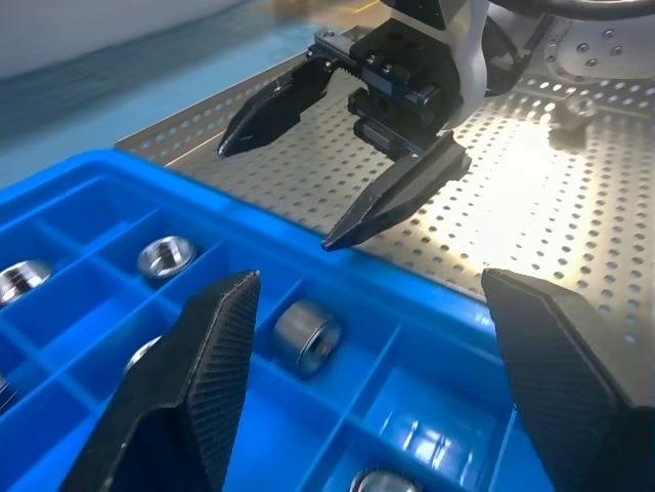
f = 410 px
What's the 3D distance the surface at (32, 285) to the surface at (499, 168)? The segment joining the surface at (32, 285) and the surface at (499, 168) has a length of 36.7cm.
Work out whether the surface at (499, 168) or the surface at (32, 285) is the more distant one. Out of the surface at (499, 168) and the surface at (32, 285), the one further from the camera is the surface at (499, 168).
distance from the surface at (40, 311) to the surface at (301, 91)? The distance separating the surface at (40, 311) and the surface at (301, 91) is roughly 18.1cm.
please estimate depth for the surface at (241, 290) From the lens, the surface at (241, 290) is about 9.1cm away.
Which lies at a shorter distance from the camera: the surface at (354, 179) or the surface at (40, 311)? Of the surface at (354, 179) and the surface at (40, 311), the lower depth value goes to the surface at (40, 311).
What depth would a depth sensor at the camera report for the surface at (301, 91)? Along the camera's viewing axis, the surface at (301, 91) is 21.4cm out.
